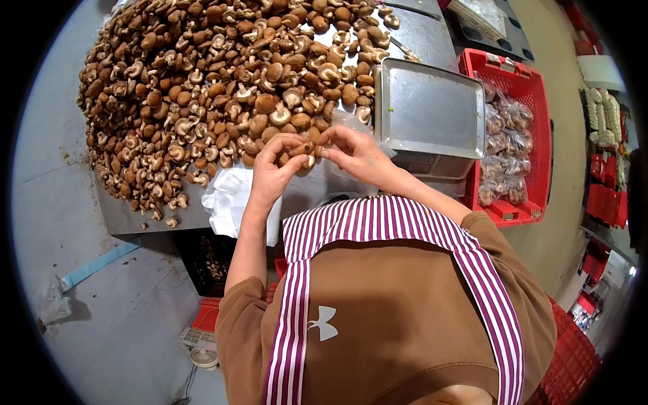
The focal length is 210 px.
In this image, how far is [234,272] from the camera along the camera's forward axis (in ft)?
1.12

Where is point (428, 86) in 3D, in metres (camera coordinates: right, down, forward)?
(0.261, -0.300, 0.433)

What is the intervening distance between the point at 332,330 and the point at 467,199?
2.212 ft

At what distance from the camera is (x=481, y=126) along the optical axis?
0.45 m

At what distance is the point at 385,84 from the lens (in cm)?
42.6

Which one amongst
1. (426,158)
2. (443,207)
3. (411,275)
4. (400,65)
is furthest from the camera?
(426,158)

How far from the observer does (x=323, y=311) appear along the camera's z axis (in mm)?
195

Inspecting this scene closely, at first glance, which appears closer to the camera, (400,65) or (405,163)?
(400,65)

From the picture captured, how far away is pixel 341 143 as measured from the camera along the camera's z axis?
0.34 m

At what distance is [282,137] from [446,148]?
41.3cm

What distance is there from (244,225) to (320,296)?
19.8 centimetres

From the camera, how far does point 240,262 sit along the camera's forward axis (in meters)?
0.34

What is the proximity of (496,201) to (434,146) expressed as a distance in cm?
43.6

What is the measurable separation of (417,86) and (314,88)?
27.5 centimetres

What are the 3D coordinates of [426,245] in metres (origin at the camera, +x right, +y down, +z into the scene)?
(0.109, 0.049, 0.210)

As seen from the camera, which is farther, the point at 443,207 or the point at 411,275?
the point at 443,207

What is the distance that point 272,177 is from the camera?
12.82 inches

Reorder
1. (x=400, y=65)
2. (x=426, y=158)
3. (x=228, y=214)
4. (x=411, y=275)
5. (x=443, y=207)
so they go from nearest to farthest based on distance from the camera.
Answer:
1. (x=411, y=275)
2. (x=443, y=207)
3. (x=400, y=65)
4. (x=426, y=158)
5. (x=228, y=214)

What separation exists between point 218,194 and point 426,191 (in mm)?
581

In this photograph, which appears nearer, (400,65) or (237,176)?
(400,65)

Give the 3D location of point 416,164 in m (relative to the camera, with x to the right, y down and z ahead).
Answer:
(0.249, -0.105, 0.544)

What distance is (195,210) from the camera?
2.614 ft

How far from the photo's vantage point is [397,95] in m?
0.44
